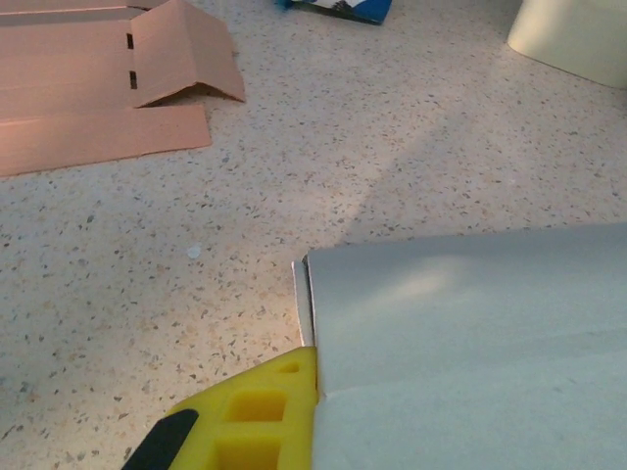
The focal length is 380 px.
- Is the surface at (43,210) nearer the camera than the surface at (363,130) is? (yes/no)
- yes
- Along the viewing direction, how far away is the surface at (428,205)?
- The surface at (428,205) appears at a camera distance of 23.2 cm.
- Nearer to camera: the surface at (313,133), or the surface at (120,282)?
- Comparing the surface at (313,133) and the surface at (120,282), the smaller distance from the camera belongs to the surface at (120,282).
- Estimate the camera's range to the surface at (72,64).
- The surface at (72,64) is at a depth of 26.5 cm.
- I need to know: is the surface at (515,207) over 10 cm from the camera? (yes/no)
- yes
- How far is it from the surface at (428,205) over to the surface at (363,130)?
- The straight-line distance between the surface at (428,205) and the surface at (363,130) is 7.5 cm.
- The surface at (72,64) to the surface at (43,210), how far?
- The segment joining the surface at (72,64) and the surface at (43,210) has a length of 12.0 cm.
